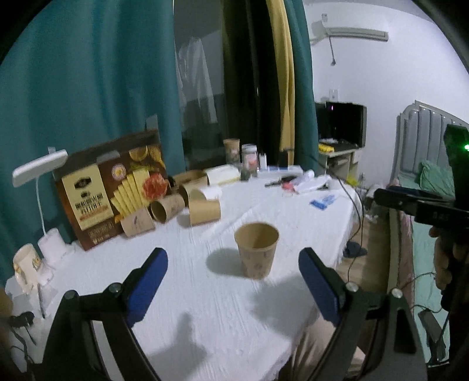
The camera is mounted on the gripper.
Report the longest visible dimension of the brown paper cup located at [256, 240].
A. 10.0 cm
B. 4.8 cm
C. 1.1 cm
D. 2.3 cm
A.

From where this photo was taken, how far away is the brown paper cup located at [256, 240]?
A. 15.2 cm
B. 32.4 cm
B.

Estimate the distance between the camera and the brown snack box located at [93, 195].
A. 18.0 cm
B. 8.8 cm
C. 37.0 cm
D. 4.3 cm
C.

